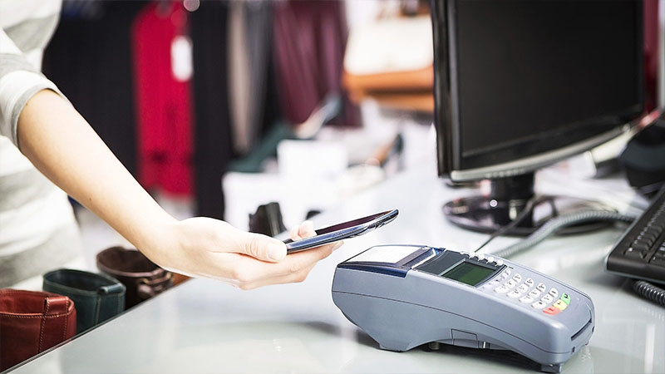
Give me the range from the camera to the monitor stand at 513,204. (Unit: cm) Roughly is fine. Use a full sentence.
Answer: Along the camera's viewing axis, the monitor stand at 513,204 is 151 cm out.
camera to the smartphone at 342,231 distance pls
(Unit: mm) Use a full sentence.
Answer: From the lens, the smartphone at 342,231 is about 1002 mm away.
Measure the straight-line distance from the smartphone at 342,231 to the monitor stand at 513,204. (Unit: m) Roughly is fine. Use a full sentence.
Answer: The straight-line distance between the smartphone at 342,231 and the monitor stand at 513,204 is 0.56 m.
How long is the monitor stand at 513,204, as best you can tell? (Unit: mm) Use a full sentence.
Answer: Based on the photo, the length of the monitor stand at 513,204 is estimated at 234 mm.
